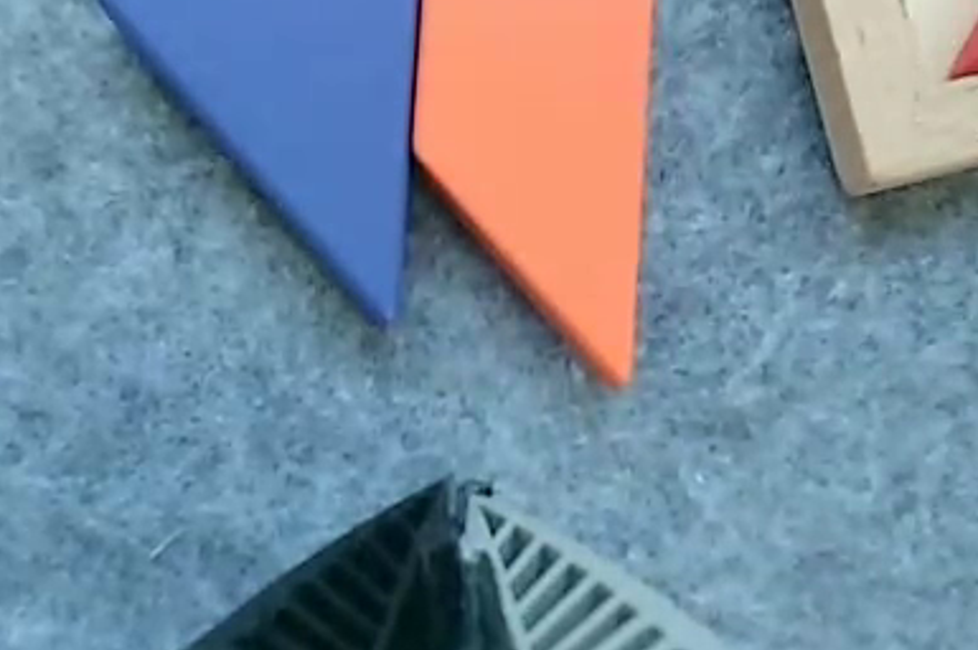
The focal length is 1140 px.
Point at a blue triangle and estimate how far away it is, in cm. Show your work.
Position in the image: (270, 8)
Edge pixels: (107, 10), (416, 29)
Size in the image = √((416 − 107)² + (29 − 10)²) = 310 px
Real size ≈ 3.2 cm
Depth = focal length × real size / size in the image = 1140 × 3.2 / 310 = 11.8 cm
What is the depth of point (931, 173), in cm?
12.6
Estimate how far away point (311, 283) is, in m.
0.128
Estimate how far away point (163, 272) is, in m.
0.127
